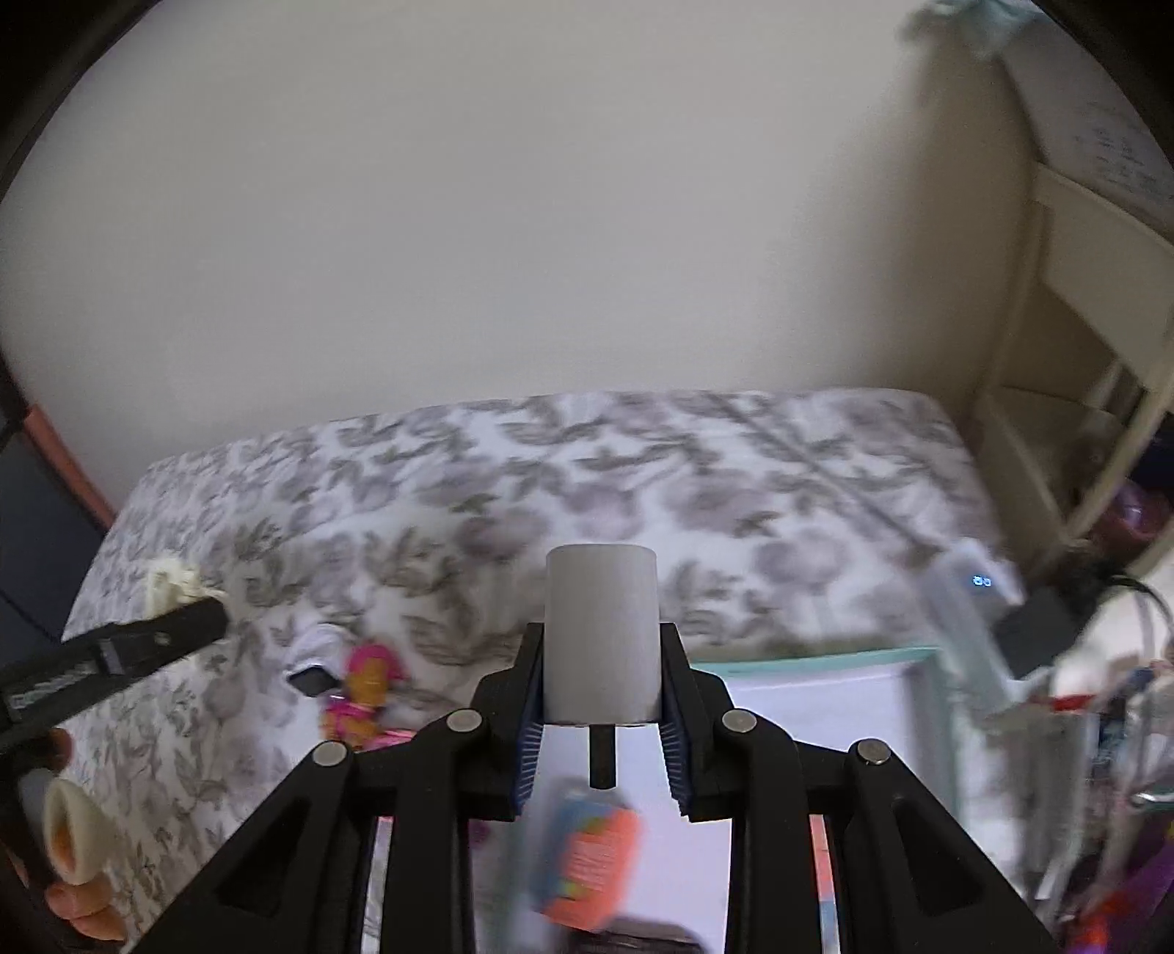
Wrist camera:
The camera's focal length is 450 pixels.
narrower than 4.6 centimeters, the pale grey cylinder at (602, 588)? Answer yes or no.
Yes
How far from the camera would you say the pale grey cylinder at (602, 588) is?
That's 10 centimeters.
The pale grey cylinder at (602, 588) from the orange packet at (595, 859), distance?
They're about 16 centimeters apart.
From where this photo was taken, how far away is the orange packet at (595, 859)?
17 centimeters, roughly.
